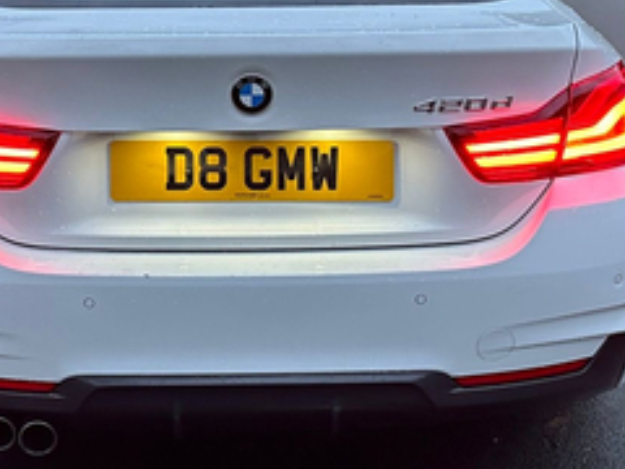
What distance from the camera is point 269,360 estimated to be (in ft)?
8.41

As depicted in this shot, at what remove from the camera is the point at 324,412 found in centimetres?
261

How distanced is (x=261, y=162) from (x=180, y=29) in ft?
1.10

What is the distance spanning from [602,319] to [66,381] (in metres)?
1.17

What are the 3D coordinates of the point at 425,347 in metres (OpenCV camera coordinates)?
(0.24, 0.24, 2.59)

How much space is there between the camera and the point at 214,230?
99.5 inches

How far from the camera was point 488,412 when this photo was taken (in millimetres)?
2713

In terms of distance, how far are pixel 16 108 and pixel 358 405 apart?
0.95 meters

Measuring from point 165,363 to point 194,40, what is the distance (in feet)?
2.22

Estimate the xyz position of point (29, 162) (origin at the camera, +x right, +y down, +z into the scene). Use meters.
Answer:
(-0.59, -0.15, 2.48)

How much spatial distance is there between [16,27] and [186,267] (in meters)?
0.66

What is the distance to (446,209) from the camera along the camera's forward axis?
257cm

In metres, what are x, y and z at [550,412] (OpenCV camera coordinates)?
(0.55, 0.41, 2.87)

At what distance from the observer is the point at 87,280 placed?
8.16ft

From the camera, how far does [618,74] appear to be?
273cm

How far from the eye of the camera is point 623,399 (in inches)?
150

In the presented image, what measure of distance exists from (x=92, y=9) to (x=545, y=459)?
5.73ft

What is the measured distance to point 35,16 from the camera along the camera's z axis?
8.86ft
